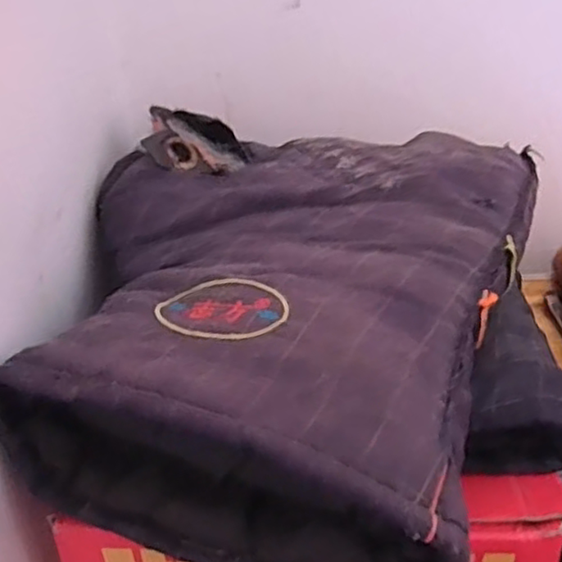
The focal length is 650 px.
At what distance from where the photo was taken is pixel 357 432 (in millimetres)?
239

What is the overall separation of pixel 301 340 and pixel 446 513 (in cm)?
9.3

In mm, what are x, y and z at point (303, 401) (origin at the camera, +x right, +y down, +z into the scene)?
(9, 47, 249)

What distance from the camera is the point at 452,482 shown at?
0.24m

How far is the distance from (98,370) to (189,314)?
0.05 m

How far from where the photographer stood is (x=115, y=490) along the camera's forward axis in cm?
28.2

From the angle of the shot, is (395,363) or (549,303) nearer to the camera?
(395,363)

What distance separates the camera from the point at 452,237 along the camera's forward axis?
0.34 metres

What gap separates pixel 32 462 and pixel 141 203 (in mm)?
187

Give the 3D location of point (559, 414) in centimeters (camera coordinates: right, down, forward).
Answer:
(13.0, 6.3, 29.7)

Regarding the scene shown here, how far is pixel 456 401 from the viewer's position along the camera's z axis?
0.873 feet

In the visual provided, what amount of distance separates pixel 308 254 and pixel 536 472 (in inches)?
6.14

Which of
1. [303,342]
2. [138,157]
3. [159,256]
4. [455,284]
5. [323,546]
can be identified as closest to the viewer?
[323,546]

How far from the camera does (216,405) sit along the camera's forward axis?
0.811 ft

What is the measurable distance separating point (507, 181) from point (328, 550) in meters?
0.25

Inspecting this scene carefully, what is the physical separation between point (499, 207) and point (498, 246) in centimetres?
3.8

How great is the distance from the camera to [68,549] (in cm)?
30.0

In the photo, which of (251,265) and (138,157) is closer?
(251,265)

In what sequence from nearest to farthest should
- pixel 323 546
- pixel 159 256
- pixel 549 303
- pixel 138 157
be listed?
pixel 323 546, pixel 159 256, pixel 138 157, pixel 549 303

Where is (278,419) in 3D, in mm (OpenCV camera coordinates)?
(-1, 52, 241)

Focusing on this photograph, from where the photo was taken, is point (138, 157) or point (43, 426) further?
point (138, 157)

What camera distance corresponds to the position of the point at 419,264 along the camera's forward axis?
1.055 feet

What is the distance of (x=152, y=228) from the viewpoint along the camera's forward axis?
410 mm
